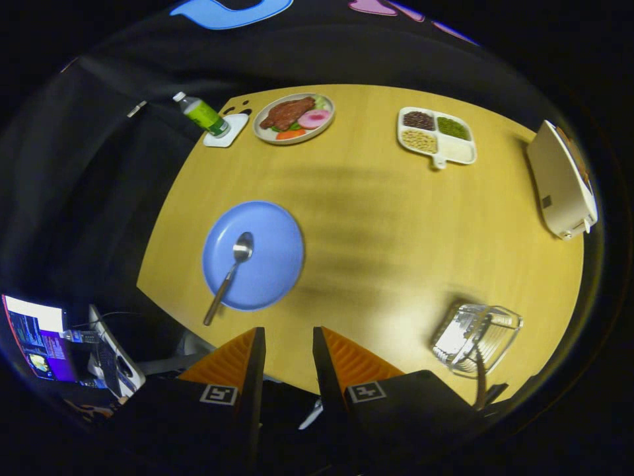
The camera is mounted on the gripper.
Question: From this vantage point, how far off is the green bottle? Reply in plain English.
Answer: About 0.418 metres from the camera.

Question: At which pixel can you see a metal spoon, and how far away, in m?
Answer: (232, 270), 0.366 metres

